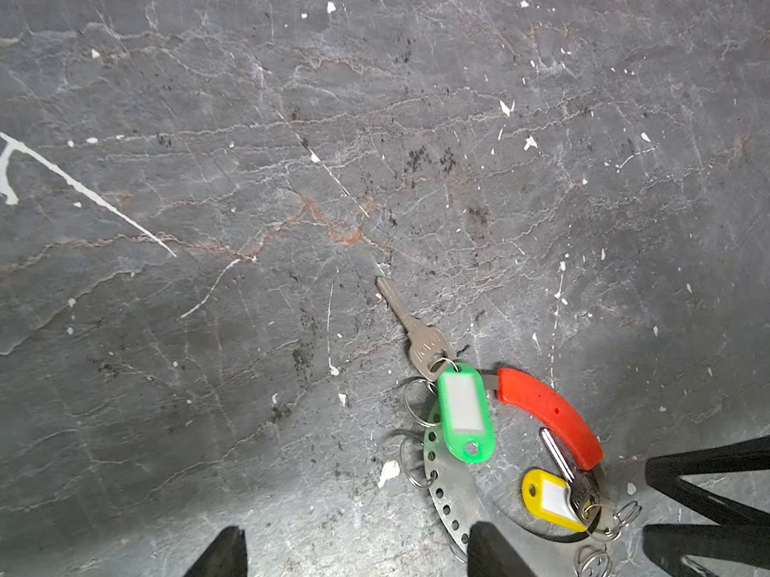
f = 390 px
To bring the yellow-tagged key at (543, 487) to the horizontal middle of the image, push it to the left.
the location of the yellow-tagged key at (543, 487) relative to the green-tagged key at (465, 410), in camera left/right, up/down, forward/back: 48 mm to the right, 44 mm down and 27 mm forward
